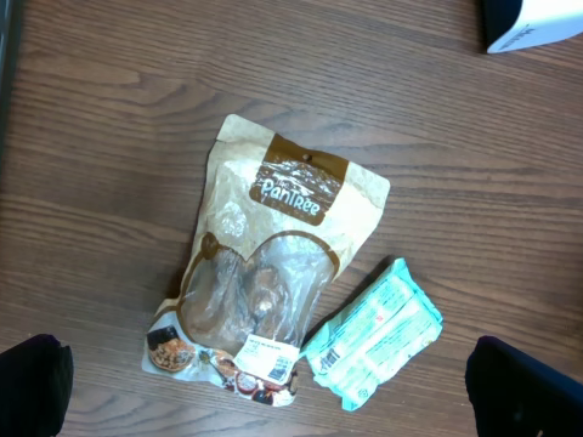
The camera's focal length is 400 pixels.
Estimate how far from the lens point (x=320, y=251) is. (Unit: centimetres) 34.6 cm
the depth at point (x=122, y=90), in centimetres? 32.0 cm
how far apart point (x=391, y=163) and point (x=122, y=90)
(Unit: centimetres) 24.4 cm
Please tell me whether point (x=117, y=220) or point (x=579, y=96) is farther from the camera. Point (x=579, y=96)
Find which of point (x=68, y=373) and point (x=391, y=163) lies farther from the camera. Point (x=391, y=163)
What's the camera depth reading for point (x=552, y=194), in centimetres? 39.5 cm
